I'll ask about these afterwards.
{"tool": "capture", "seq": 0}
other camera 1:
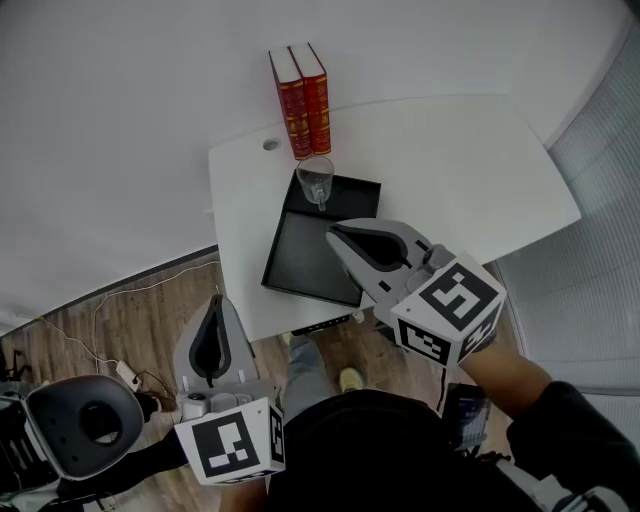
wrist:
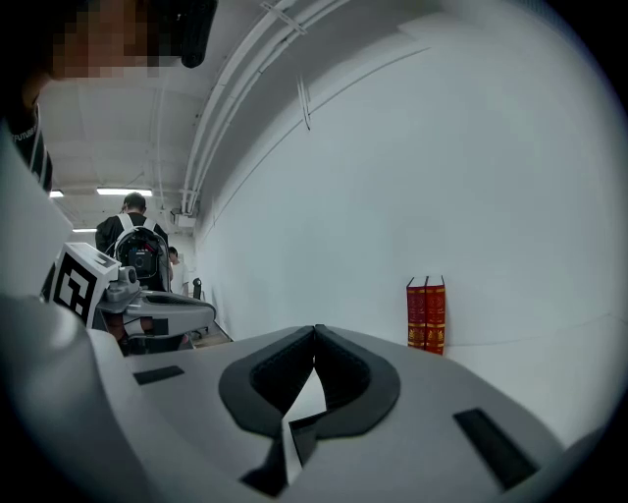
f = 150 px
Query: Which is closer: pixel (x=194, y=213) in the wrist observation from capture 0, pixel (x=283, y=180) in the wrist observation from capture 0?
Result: Pixel (x=283, y=180) in the wrist observation from capture 0.
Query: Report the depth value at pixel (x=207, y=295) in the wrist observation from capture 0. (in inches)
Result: 119 inches.
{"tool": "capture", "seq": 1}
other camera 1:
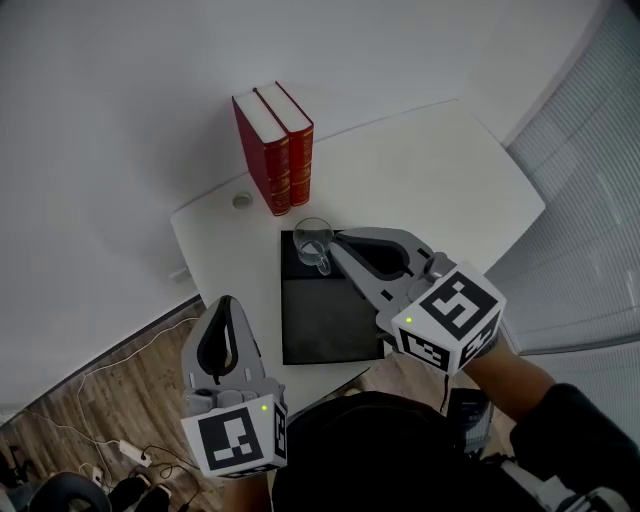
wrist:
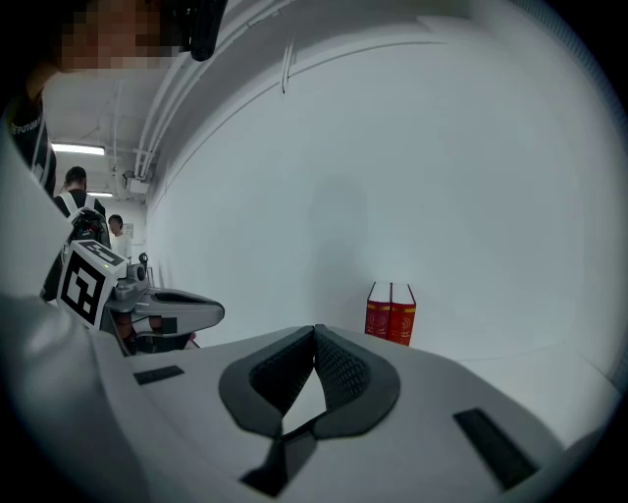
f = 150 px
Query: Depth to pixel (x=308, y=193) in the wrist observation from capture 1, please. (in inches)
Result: 21 inches.
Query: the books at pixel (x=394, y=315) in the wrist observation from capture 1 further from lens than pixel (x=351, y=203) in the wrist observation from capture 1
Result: No.
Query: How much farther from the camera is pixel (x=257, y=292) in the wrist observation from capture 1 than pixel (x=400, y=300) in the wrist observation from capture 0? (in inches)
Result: 6 inches.
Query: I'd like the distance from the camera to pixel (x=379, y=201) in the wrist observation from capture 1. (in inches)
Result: 16 inches.
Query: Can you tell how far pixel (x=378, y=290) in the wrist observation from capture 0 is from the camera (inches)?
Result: 22 inches.
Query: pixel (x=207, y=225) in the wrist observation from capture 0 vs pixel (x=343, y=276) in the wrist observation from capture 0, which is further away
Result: Pixel (x=207, y=225) in the wrist observation from capture 0.
